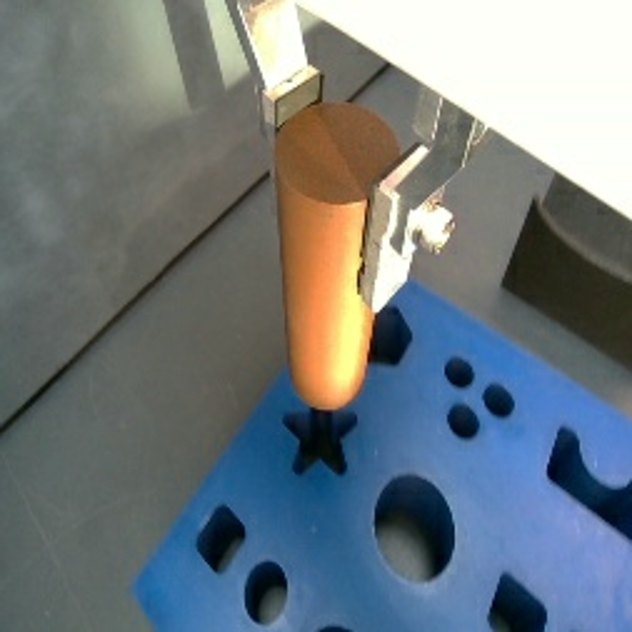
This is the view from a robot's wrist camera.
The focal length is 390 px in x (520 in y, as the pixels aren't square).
1. How far from the camera would you say pixel x=458, y=335 is (mm)?
270
2. Camera-to-pixel x=156, y=430 range (mm)?
301
3. Work out which of pixel x=301, y=375 and pixel x=393, y=495 is closer to the camera.
pixel x=301, y=375
4. Say the depth of pixel x=440, y=483. Measure in mm.
223
